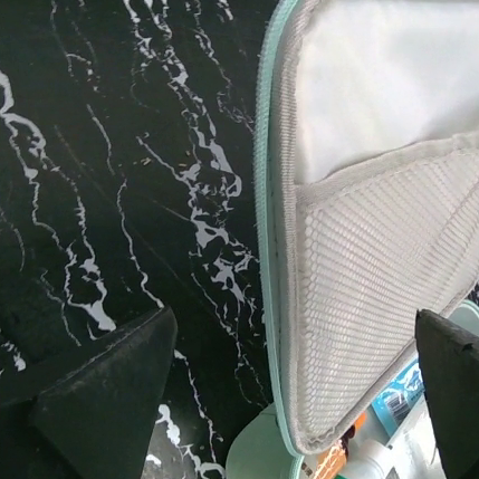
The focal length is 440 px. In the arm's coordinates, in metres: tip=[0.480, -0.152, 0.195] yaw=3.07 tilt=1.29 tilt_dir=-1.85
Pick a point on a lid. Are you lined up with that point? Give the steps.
Lid: at (396, 94)
Going straight down, the gripper lands at: (136, 367)
Error right in the image ≈ 0.031 m
Error up in the image ≈ 0.090 m
Image right, in the arm's axes = (cos(yaw), sin(yaw)) = (cos(3.07), sin(3.07)) = (-0.997, 0.072)
Image up, in the arm's axes = (-sin(yaw), cos(yaw)) = (-0.072, -0.997)
Move = error right × image right + error up × image up = 0.031 × (-0.997, 0.072) + 0.090 × (-0.072, -0.997) = (-0.037, -0.087) m
Target = tip + move = (0.480, -0.152) + (-0.037, -0.087) = (0.443, -0.239) m
Distance to move = √((-0.037)² + (-0.087)²) = 0.095 m
Lined up (within 0.02 m)? 0.095 ≥ 0.02, so no
